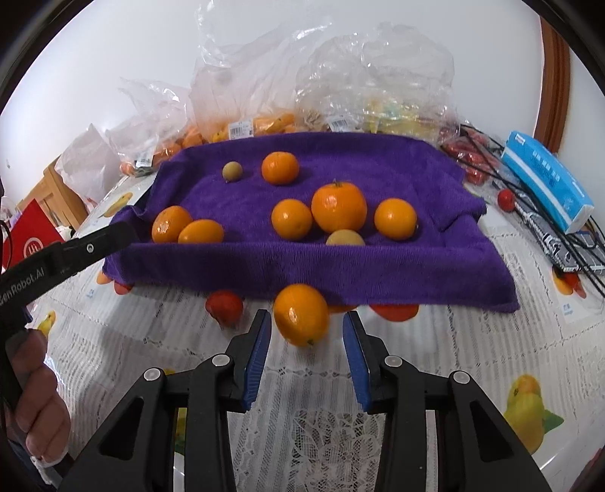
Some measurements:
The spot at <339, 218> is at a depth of 162 millimetres.
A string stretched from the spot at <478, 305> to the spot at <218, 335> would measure 185 millimetres.
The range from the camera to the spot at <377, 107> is 244 millimetres.
